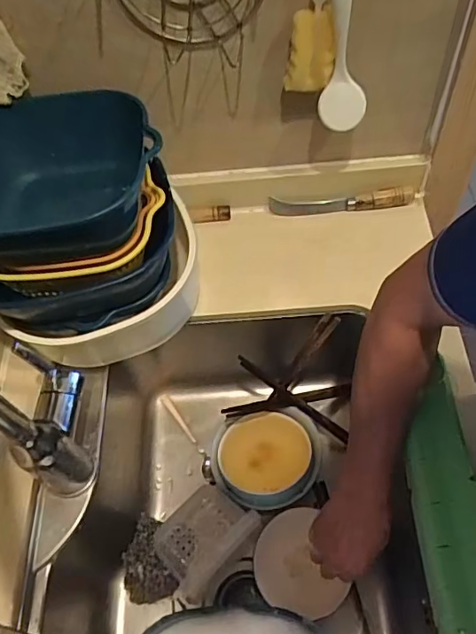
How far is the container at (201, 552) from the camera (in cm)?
64.2
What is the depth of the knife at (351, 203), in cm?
75.5
